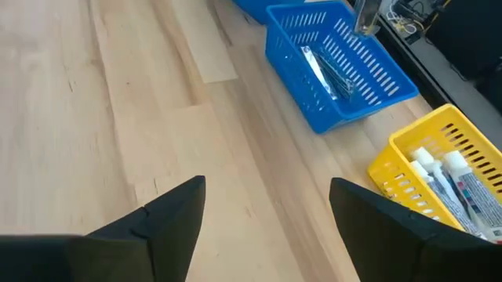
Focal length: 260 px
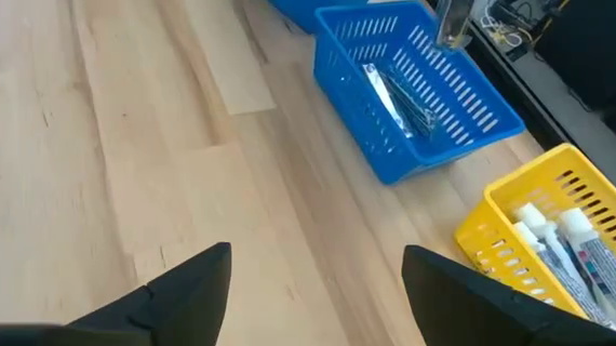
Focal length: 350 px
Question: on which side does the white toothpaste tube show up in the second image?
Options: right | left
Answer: right

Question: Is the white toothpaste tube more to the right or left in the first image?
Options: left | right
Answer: right

